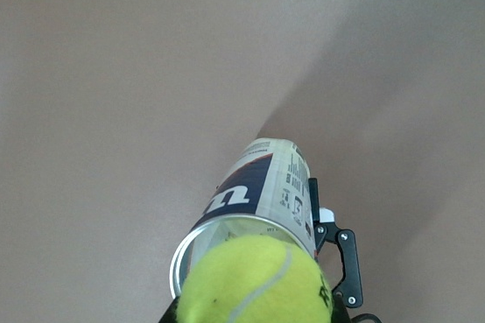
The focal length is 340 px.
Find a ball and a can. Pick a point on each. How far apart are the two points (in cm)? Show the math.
Ball: pixel (256, 302), depth ≈ 12.0 cm
Can: pixel (262, 198), depth ≈ 17.6 cm
Gap across the image ≈ 3.5 cm
Depth gap = 17.6 - 12.0 = 5.6 cm
Total distance = √(gap across the image² + depth gap²) = √(3.5² + 5.6²) = 6.6 cm
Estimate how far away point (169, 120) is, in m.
0.36
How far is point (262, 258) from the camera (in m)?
0.13
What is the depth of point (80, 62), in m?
0.34
